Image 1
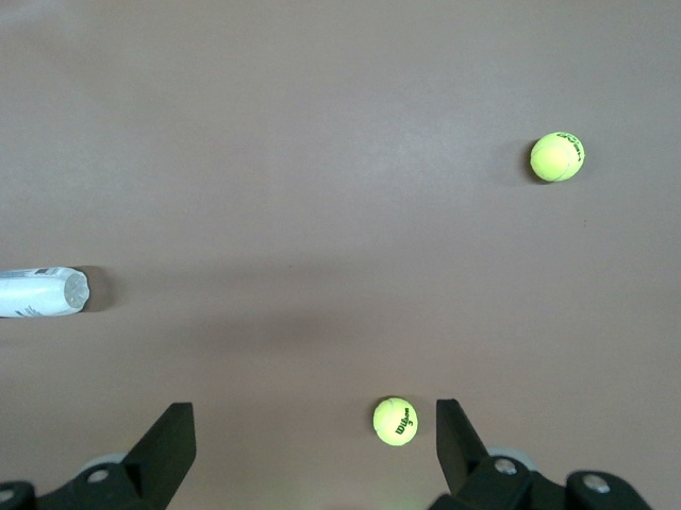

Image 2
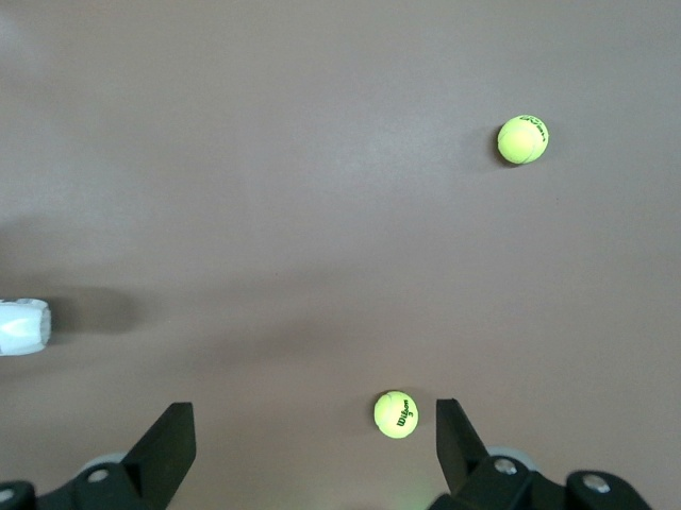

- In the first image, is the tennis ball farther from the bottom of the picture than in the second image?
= no
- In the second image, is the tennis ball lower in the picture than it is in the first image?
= no
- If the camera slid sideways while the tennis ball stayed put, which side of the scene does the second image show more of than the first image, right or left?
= left
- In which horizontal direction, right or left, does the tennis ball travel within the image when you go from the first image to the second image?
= right
